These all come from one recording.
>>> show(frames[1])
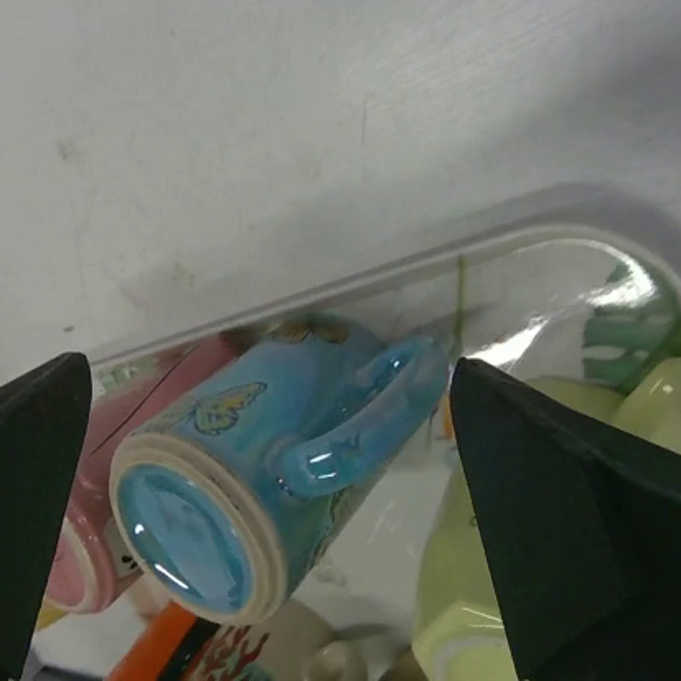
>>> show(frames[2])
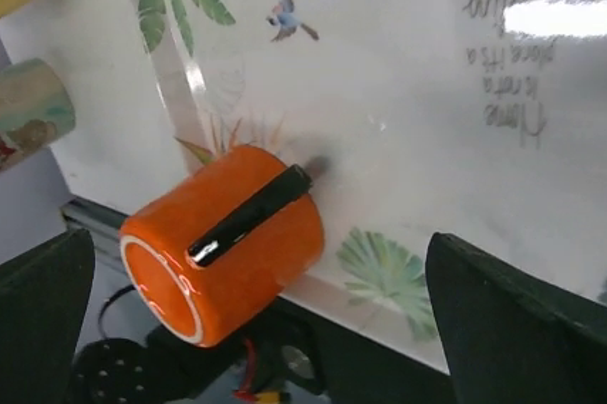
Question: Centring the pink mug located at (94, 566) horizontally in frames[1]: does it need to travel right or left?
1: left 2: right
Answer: 2

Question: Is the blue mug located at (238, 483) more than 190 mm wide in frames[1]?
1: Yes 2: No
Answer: 2

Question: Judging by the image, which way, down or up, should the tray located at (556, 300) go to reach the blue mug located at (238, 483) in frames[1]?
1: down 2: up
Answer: 1

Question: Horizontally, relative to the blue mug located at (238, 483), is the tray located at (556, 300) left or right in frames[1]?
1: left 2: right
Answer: 2

